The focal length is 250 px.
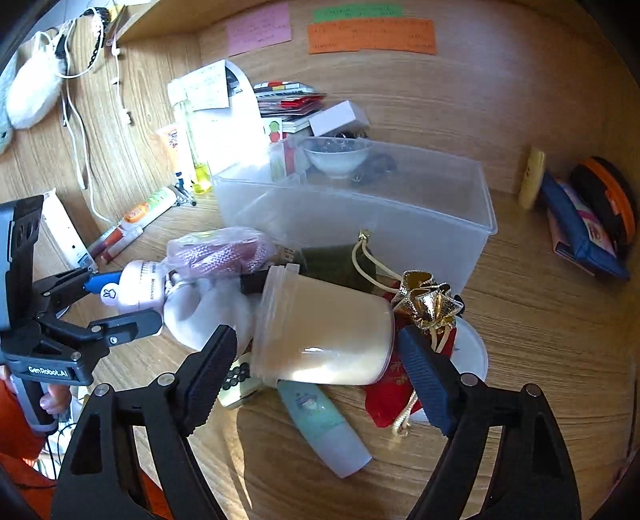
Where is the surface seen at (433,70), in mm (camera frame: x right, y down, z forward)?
(175, -295, 255)

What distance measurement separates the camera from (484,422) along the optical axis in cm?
4.7

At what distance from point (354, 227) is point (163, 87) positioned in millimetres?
479

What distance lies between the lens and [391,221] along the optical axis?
168mm

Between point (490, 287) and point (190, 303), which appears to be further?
point (490, 287)

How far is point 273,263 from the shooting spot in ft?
0.574

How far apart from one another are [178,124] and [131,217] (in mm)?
171

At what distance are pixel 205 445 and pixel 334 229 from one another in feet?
0.621

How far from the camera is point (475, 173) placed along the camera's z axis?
22.5 centimetres

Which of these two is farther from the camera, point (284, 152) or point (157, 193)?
point (157, 193)

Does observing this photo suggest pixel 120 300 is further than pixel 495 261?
No

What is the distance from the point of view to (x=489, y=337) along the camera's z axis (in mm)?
152

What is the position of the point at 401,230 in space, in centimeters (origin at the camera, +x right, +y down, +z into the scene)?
(6.1, -2.6, 17.0)

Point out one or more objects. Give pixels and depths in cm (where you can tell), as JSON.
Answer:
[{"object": "clear plastic bin", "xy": [359, 224]}, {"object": "red pouch", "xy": [387, 396], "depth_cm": 11.3}, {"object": "mint tube", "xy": [320, 420], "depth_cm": 11.8}, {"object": "gold pouch", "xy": [427, 300], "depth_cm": 11.2}, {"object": "cream jar", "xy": [323, 332], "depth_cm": 10.8}]

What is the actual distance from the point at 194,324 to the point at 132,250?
26.3 centimetres

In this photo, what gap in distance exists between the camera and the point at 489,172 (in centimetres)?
31.6

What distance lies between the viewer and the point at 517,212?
0.908 ft

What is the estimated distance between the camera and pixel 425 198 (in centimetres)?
29.3
